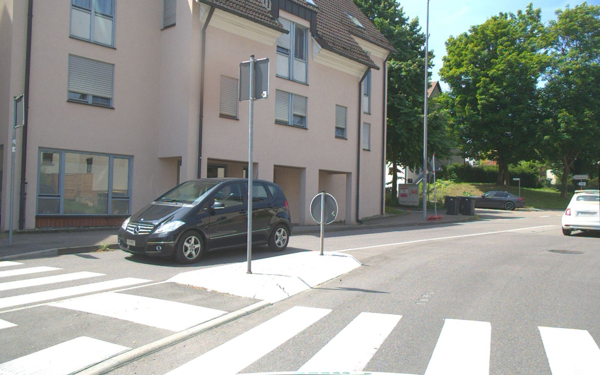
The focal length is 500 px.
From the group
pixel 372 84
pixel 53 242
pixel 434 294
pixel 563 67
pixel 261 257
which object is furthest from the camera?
pixel 563 67

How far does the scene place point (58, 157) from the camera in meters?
17.8

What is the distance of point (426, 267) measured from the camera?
9.57 metres

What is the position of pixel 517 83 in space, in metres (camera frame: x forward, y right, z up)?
(45.40, 19.09, 8.61)

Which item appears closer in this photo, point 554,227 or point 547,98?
point 554,227

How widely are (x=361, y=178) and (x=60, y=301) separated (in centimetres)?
1778

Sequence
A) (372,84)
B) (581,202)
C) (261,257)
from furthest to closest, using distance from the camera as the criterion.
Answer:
(372,84) → (581,202) → (261,257)

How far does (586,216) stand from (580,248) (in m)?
4.45

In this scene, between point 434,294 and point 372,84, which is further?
point 372,84

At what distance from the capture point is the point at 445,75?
4705 cm

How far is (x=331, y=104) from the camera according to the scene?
846 inches

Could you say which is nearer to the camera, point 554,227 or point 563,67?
point 554,227

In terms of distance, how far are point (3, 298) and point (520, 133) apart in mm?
46039

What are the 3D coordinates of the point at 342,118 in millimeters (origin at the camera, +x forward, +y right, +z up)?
(22121, 1649, 2744)

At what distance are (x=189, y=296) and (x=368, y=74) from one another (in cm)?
1784

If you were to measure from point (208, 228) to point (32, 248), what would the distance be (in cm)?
372

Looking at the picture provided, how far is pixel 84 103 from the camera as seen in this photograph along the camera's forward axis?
50.7ft

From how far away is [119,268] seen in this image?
8.80 m

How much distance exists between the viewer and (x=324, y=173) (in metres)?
23.8

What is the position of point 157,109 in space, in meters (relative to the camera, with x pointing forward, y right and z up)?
(17.22, -5.05, 2.44)

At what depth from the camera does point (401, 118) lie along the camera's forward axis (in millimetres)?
29057

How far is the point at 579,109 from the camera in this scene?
42621 mm

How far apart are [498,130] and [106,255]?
41.6m
